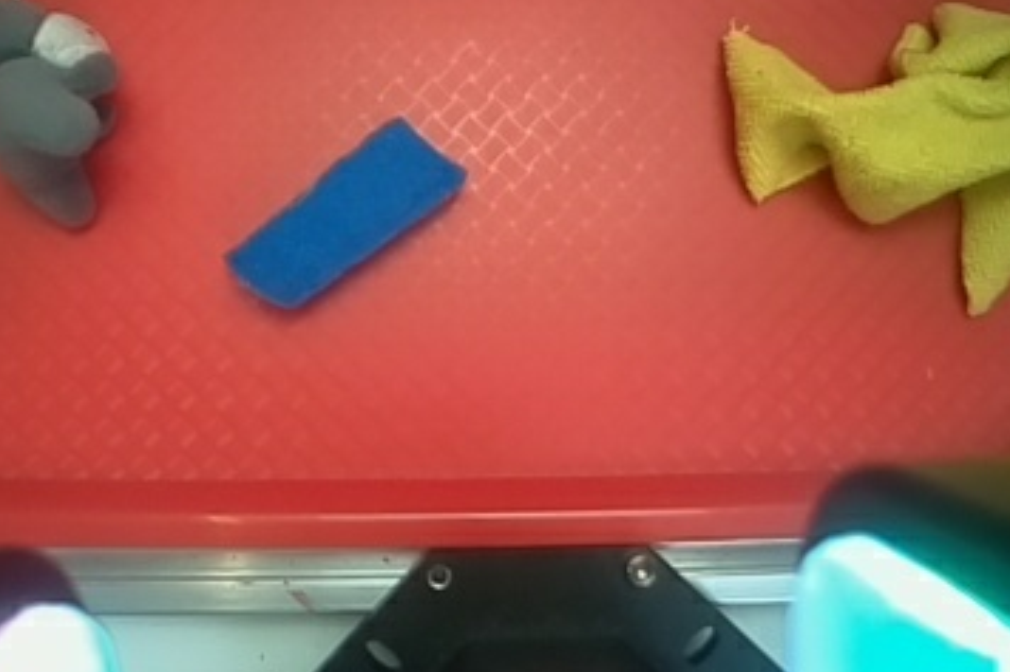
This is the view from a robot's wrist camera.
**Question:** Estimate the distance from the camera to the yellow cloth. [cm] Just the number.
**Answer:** 28.5

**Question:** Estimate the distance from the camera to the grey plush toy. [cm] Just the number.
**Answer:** 26.6

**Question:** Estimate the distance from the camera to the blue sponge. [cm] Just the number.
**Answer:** 29.1

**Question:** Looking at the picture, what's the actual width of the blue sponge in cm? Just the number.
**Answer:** 3.0

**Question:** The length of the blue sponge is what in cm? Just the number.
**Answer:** 7.1

